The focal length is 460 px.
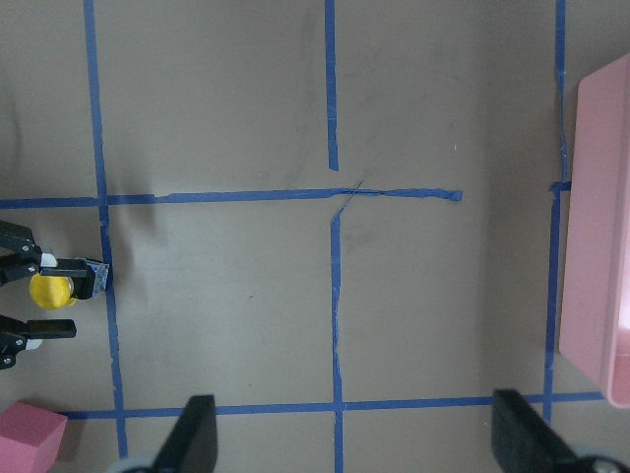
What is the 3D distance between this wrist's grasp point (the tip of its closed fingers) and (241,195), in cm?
34.7

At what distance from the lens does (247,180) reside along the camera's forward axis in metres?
0.48

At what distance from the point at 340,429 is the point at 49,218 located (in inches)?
15.34

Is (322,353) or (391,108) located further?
(322,353)

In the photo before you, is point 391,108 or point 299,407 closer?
point 391,108

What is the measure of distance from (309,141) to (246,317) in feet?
0.66

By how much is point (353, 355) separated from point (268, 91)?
0.971 feet

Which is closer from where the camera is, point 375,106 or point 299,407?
point 375,106

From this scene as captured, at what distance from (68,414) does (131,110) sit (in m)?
0.34

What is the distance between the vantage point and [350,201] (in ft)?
1.58

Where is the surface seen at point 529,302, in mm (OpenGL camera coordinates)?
(233, -70, -501)

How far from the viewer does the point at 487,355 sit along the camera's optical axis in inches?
20.02

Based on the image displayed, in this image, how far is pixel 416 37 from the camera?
1.513ft

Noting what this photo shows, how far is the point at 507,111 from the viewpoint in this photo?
0.47 m

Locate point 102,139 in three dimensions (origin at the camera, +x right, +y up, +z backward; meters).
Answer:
(-0.220, 0.101, -0.469)

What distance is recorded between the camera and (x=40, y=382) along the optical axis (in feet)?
1.65

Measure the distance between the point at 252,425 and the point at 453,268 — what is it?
11.16 inches

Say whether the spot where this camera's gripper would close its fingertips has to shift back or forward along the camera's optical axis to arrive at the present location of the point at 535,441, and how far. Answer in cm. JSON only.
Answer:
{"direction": "back", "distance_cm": 4.5}

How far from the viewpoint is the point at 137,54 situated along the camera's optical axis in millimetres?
459

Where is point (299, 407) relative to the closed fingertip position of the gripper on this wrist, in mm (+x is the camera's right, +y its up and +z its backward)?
(-31, -132, -352)

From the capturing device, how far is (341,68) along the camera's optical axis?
1.523 feet

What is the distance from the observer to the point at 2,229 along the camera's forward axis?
35.9 centimetres

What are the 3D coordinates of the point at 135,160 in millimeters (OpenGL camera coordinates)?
(-187, 81, -473)

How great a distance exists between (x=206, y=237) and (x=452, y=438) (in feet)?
1.17

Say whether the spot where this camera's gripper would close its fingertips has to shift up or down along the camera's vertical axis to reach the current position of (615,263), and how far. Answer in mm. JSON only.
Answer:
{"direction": "up", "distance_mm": 35}
